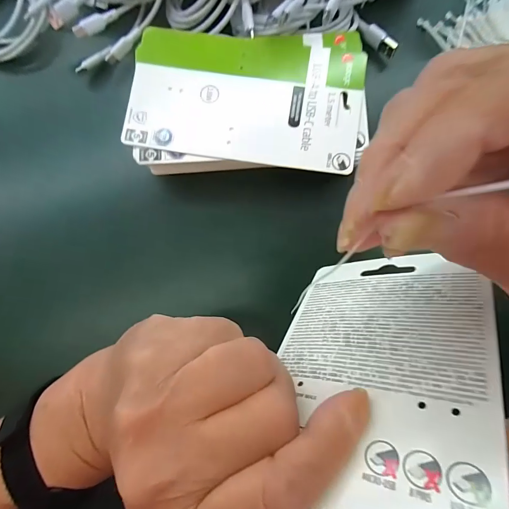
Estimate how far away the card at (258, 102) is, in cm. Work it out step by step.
Edges: (131, 83), (364, 104)
Real size ≈ 18.3 cm
Apparent size = √((364 - 131)² + (104 - 83)²) = 234 px
Focal length ≈ 330 px
Depth = focal length · real size / apparent size = 330 · 18.3 / 234 = 25.8 cm
